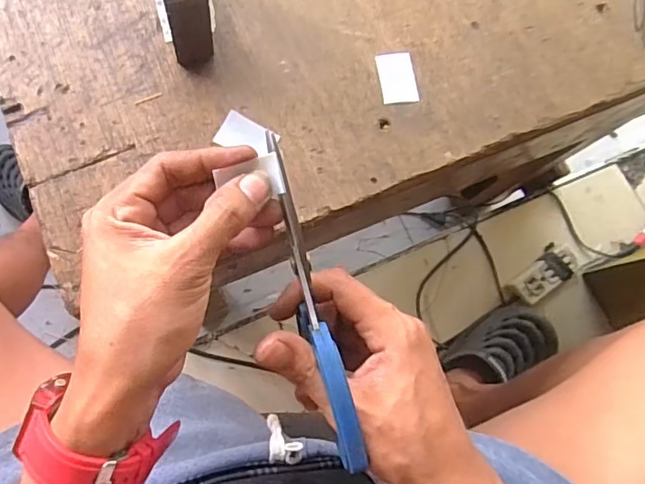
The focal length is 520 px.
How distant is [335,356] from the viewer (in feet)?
0.879

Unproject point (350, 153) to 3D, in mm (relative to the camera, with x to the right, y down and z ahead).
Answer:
(16, -58, 338)

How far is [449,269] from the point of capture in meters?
0.842

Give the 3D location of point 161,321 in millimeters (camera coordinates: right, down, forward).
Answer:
(-73, 35, 224)

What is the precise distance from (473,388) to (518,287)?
9.54 inches

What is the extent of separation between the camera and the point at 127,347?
220 millimetres

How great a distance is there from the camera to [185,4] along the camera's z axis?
274 millimetres

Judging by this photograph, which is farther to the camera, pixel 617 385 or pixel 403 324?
pixel 617 385

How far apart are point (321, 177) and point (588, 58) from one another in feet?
0.654

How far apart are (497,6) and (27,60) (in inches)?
12.78

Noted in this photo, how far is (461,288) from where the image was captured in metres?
0.837

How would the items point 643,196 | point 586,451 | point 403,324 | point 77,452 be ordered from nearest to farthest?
point 77,452 < point 403,324 < point 586,451 < point 643,196

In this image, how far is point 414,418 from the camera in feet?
0.908

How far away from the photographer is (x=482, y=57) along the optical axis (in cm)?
36.4

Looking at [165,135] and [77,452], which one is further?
[165,135]

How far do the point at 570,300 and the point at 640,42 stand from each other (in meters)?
0.540

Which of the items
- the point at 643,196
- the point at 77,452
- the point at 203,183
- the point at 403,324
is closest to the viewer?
the point at 77,452

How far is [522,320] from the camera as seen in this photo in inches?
30.56

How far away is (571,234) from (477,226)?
141 millimetres

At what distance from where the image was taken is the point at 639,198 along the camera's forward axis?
917 millimetres

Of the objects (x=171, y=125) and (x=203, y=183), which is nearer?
(x=203, y=183)

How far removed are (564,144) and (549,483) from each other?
0.258 metres

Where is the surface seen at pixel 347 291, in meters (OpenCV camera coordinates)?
(0.012, 0.027, 0.294)
